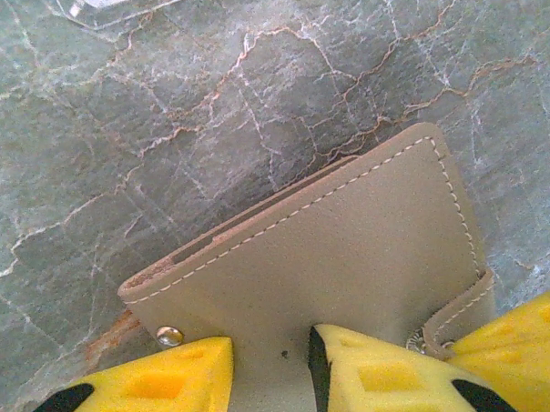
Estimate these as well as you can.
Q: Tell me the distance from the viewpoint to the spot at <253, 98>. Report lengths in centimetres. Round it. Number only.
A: 9
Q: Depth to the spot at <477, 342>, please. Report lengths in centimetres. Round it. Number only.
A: 8
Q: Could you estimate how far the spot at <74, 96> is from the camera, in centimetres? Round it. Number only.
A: 8
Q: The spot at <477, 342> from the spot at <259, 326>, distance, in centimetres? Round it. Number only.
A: 5
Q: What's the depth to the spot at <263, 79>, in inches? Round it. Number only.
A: 4
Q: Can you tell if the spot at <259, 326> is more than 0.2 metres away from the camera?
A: No.
